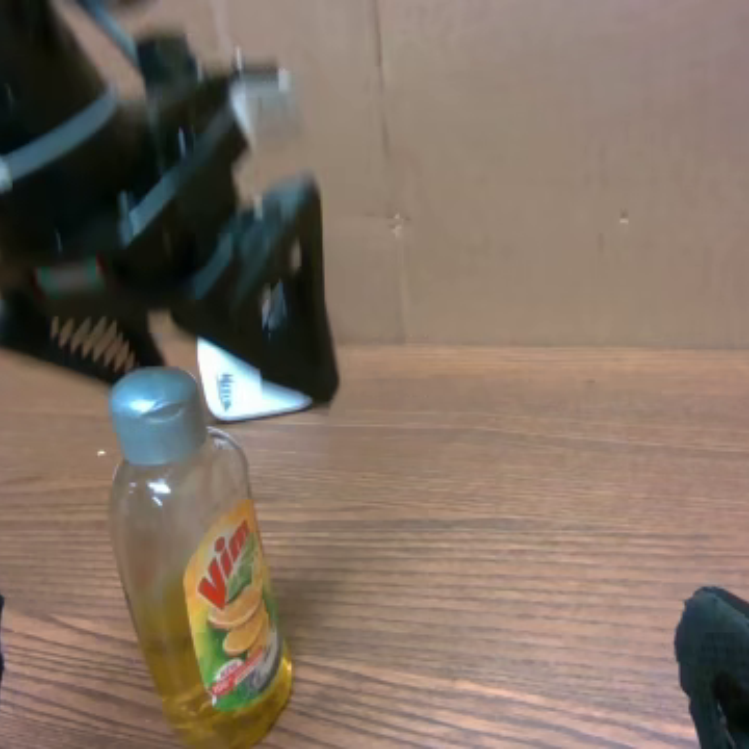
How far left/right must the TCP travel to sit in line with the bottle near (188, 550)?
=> Roughly 60 mm left for the bottle near (188, 550).
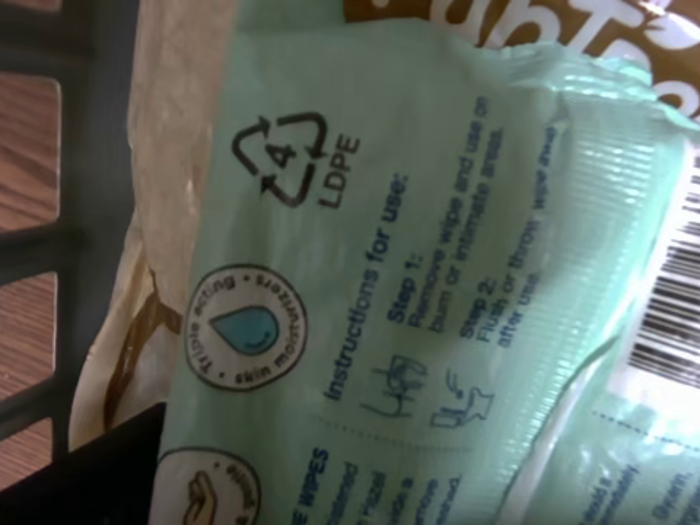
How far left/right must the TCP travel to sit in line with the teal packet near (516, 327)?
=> Roughly 13 mm right for the teal packet near (516, 327).
